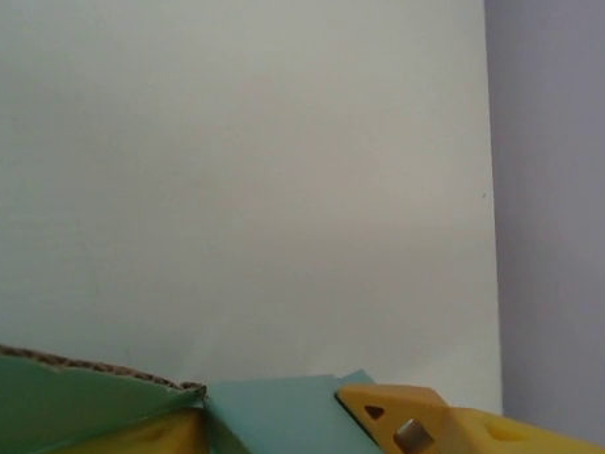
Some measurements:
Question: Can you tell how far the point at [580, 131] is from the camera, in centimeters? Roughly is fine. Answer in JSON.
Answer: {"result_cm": 57}

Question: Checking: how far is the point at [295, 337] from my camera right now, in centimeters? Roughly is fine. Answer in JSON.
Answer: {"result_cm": 32}

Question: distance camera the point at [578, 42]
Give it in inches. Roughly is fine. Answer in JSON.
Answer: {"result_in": 22}

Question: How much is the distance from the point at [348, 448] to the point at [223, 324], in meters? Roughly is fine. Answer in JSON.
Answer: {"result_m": 0.14}

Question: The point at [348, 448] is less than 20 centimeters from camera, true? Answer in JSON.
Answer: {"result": true}

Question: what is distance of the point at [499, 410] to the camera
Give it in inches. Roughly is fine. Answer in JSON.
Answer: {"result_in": 24}

